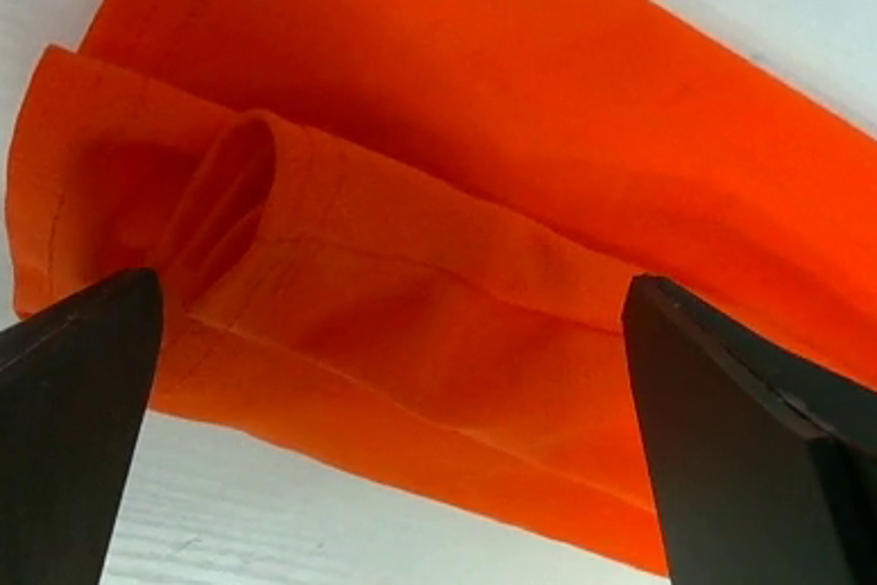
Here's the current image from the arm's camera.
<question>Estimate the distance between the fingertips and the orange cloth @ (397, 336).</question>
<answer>Roughly 1.7 cm.</answer>
